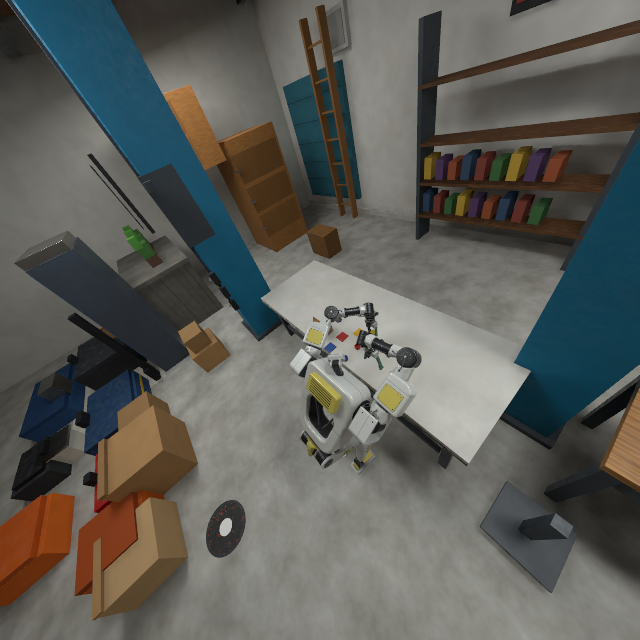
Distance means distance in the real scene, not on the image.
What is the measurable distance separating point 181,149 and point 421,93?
292.1 centimetres

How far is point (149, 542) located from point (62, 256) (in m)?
2.865

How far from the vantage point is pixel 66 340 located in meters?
4.890

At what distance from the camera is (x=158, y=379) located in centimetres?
350.7

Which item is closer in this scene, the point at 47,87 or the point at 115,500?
the point at 115,500

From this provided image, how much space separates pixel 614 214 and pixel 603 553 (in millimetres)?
2016

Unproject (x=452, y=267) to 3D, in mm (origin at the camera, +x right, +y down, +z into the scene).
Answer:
(2008, -796, 3490)

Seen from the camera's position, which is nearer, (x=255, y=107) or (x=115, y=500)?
(x=115, y=500)

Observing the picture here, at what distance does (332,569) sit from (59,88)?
7076 millimetres

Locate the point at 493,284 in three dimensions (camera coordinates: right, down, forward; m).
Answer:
(2.302, -0.471, 3.056)

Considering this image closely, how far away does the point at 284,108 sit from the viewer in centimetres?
553.2

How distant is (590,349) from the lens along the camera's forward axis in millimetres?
1190

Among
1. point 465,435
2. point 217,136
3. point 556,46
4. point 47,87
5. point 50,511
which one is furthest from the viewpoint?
point 217,136

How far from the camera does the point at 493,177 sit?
2883 mm

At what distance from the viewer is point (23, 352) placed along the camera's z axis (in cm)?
456.1

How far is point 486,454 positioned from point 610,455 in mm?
909

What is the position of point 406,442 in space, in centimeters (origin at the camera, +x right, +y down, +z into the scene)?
(78.9, 111.7, 210.0)

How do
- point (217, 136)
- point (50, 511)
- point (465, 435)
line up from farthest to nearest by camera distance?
point (217, 136) > point (50, 511) > point (465, 435)

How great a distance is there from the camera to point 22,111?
11.365 ft

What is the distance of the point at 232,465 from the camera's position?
2.388 m

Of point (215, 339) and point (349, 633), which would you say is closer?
point (349, 633)

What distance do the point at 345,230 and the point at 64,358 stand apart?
260.82 inches

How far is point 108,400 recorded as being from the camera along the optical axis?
3.048m
